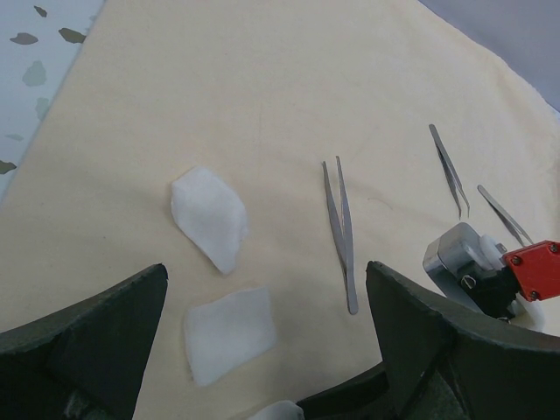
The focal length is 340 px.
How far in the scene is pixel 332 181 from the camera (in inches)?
12.17

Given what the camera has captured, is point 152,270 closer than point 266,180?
Yes

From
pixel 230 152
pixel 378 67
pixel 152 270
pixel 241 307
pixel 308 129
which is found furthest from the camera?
pixel 378 67

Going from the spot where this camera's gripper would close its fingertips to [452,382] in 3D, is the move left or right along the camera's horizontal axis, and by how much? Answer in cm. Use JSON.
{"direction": "right", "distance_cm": 4.6}

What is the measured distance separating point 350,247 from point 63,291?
212mm

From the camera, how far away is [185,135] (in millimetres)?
253

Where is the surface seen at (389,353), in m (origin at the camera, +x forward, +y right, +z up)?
(0.118, 0.036, -0.049)

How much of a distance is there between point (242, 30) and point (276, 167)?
0.132 metres

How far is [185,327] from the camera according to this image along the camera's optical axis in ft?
0.718

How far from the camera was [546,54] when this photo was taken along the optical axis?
52.0cm

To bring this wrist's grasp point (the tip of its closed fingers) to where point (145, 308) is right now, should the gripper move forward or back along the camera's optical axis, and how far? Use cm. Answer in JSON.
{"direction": "back", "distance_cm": 2.5}

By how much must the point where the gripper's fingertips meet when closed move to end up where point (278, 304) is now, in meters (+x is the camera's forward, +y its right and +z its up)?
(0.106, 0.003, -0.044)

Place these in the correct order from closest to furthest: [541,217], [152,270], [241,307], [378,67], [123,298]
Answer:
[123,298]
[152,270]
[241,307]
[378,67]
[541,217]

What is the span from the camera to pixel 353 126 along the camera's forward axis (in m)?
0.340

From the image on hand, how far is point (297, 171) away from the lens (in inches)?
11.53

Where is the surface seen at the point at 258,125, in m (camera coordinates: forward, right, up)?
(0.286, -0.023, 0.073)

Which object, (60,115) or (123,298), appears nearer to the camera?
(123,298)

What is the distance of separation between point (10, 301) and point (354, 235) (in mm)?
246

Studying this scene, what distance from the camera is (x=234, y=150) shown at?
10.61 inches

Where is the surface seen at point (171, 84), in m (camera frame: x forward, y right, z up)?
(0.258, -0.087, 0.098)

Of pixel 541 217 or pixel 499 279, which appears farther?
pixel 541 217

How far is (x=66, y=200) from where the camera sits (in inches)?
8.09

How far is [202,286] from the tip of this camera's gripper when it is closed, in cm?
9.9

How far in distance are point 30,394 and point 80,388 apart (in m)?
0.018

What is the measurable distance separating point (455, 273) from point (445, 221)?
0.250 m

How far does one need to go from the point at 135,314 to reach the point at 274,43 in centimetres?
28.4

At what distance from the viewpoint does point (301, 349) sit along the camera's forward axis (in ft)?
0.834
